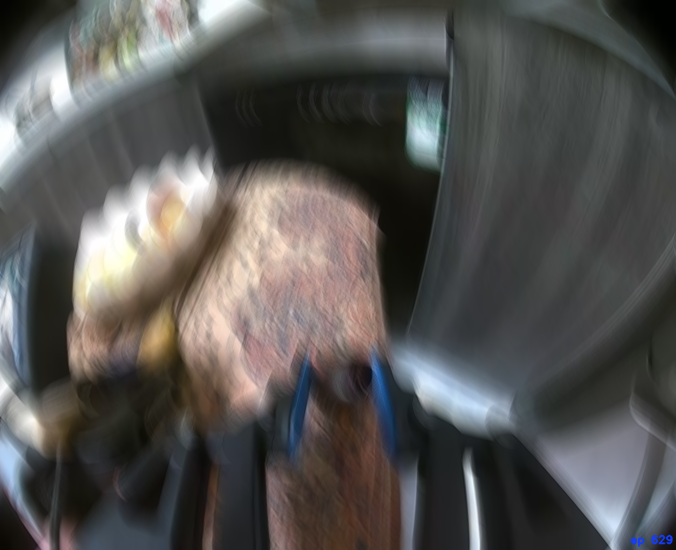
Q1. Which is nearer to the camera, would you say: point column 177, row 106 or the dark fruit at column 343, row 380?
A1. The dark fruit at column 343, row 380

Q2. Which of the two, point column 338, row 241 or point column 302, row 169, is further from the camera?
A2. Point column 302, row 169

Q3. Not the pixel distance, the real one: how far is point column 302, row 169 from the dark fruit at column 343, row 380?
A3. 43.2 cm

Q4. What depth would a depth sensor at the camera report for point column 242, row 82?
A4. 35.4 cm

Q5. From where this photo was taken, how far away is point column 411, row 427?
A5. 7.0 cm

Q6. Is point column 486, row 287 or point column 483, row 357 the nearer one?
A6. Point column 486, row 287

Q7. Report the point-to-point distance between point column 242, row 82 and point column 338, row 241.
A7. 41.2 cm

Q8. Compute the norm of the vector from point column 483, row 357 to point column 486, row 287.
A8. 19.0 cm

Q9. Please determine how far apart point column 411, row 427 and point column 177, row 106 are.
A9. 77.4 cm

